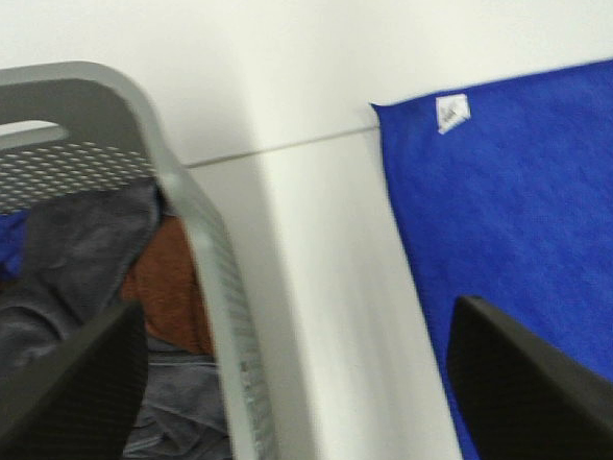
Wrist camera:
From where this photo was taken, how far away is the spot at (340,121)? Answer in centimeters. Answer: 44.0 cm
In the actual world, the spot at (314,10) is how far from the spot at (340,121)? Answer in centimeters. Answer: 10.9 cm
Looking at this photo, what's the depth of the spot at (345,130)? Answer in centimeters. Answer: 43.9 cm
